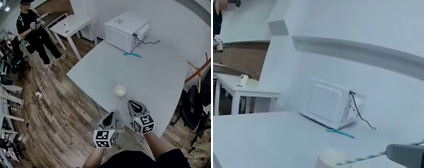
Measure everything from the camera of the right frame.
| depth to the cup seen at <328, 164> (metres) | 0.21 |
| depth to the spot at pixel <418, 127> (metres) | 0.81 |
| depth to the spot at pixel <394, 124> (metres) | 0.93 |
